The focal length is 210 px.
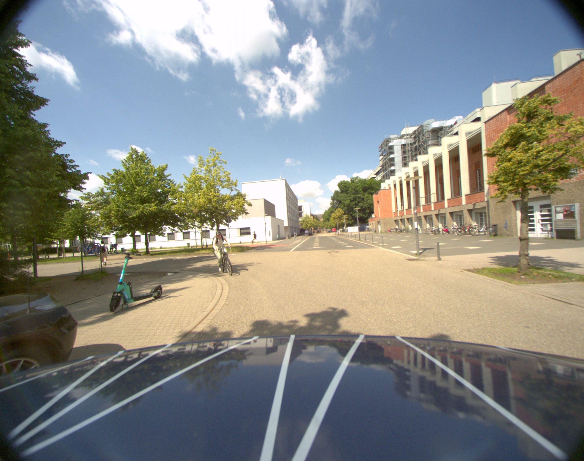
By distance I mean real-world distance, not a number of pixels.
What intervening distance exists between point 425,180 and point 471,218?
14730 mm

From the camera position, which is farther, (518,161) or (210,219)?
(210,219)

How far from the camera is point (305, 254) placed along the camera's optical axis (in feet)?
43.5

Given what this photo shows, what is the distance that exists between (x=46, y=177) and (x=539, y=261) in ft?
54.1

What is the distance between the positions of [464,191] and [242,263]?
23.9m

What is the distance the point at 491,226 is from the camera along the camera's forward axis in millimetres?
15938

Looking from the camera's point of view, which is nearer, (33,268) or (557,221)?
(33,268)

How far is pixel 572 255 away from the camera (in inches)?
296

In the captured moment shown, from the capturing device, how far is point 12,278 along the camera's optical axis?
6199mm

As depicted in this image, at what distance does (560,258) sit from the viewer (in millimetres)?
7163

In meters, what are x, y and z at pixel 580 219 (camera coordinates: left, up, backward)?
(-14.74, 0.68, -10.53)

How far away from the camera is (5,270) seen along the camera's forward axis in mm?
6175

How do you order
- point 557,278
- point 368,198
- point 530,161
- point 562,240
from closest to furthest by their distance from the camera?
1. point 530,161
2. point 557,278
3. point 562,240
4. point 368,198

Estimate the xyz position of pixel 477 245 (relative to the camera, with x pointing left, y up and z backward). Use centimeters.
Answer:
(-1058, -75, -1176)

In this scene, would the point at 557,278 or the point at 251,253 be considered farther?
the point at 251,253

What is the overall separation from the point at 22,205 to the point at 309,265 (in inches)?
380

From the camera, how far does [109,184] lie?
15.7 metres

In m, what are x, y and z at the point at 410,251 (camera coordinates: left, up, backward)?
(-6.80, -1.10, -11.88)

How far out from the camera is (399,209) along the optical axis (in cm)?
3890

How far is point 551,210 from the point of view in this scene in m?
11.3

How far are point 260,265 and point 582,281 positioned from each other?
33.1 feet

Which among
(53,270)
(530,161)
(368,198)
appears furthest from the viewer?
(368,198)

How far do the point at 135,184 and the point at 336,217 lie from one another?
43935mm
